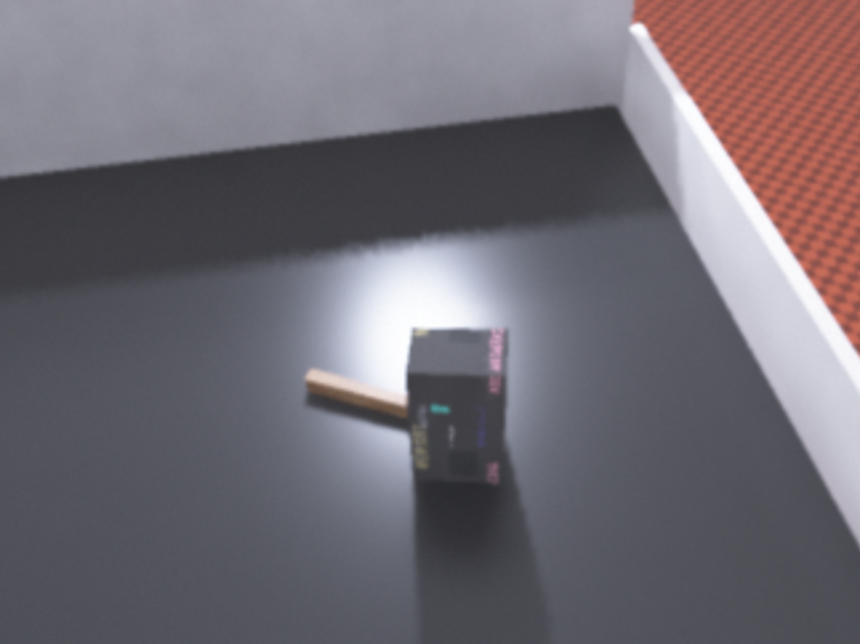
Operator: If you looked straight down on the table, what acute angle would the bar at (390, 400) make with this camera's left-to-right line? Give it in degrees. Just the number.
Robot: 22
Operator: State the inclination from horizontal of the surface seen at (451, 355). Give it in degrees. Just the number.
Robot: 0
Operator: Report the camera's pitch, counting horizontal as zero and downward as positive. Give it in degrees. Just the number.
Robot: 43
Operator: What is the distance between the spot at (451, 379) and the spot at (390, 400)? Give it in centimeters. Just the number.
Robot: 19.6
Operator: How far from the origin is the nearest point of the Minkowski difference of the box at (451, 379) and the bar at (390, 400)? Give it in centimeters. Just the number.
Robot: 2.3
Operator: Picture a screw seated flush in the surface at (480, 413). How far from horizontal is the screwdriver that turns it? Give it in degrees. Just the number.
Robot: 0
